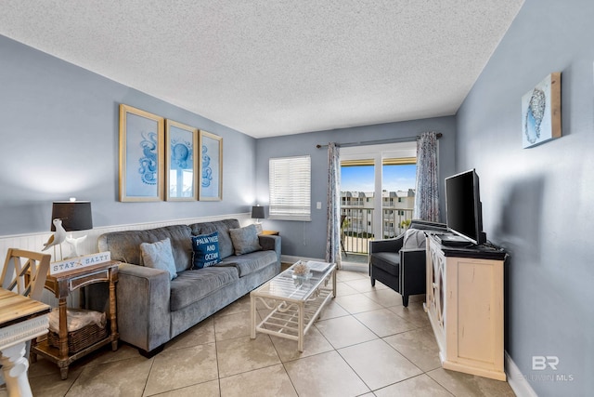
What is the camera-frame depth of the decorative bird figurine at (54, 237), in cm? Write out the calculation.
Edges: (58, 218), (45, 250)
Actual span across the view ≈ 27.0 cm
Apparent span = √((58 - 45)² + (250 - 218)²) = 35 px
Focal length ≈ 240 px
Distance from the camera = focal length · actual span / apparent span = 240 · 27.0 / 35 = 185.1 cm
